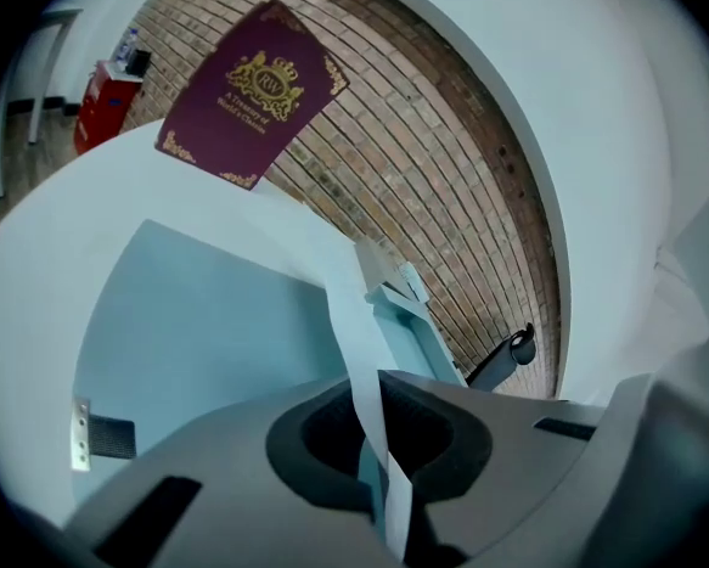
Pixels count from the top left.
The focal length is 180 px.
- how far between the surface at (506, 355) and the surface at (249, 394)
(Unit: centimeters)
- 99.5 centimetres
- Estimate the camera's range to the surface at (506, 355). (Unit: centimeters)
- 66.9 centimetres
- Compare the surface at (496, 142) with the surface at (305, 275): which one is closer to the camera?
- the surface at (305, 275)
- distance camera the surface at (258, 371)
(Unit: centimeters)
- 12.2 centimetres
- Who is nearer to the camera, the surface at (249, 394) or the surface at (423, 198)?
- the surface at (249, 394)
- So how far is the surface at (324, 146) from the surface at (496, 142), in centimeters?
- 59.6 centimetres
